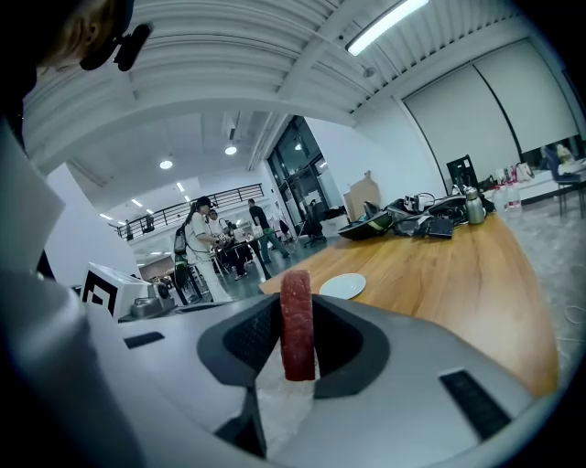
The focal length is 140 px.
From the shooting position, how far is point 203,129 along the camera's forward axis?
3.964 meters

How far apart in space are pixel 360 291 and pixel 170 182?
7.568 metres

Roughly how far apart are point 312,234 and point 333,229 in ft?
2.076

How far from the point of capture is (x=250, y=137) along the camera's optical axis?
5.273m

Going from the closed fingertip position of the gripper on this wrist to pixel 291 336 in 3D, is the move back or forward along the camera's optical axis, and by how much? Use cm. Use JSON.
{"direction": "back", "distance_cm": 2.9}

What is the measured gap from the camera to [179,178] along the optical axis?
4.929 meters

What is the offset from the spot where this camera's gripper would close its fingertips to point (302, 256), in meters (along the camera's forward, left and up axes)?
(3.038, -0.154, -0.550)

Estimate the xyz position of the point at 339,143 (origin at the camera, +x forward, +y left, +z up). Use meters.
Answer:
(3.189, -1.112, 2.235)

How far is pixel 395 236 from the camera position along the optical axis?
0.665 metres

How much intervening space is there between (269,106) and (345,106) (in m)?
1.766

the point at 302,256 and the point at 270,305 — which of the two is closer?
the point at 270,305

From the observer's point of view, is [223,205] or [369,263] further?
[223,205]

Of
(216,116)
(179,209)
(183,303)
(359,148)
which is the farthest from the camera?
(179,209)

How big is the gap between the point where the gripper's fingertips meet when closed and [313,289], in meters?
0.440

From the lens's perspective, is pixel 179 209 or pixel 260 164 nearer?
pixel 179 209

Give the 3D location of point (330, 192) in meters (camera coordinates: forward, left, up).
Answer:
(4.431, -1.114, 1.244)

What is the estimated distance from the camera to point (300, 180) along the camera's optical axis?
5.204 meters

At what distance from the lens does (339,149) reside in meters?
3.258

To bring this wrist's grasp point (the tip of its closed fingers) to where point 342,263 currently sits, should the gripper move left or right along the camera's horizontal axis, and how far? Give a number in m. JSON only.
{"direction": "right", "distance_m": 0.227}

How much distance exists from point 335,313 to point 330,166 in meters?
4.168

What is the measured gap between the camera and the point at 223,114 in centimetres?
365.8

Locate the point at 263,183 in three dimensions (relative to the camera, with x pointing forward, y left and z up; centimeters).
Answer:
(644.9, 159.4, 227.0)

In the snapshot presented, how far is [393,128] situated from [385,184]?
3.922 feet

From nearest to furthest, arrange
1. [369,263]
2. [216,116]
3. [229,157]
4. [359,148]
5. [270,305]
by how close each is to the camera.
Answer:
[270,305]
[369,263]
[359,148]
[216,116]
[229,157]

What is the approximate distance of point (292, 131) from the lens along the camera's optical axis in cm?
463.7

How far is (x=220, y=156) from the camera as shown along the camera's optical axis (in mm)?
5812

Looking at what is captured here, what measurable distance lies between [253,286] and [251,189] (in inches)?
211.86
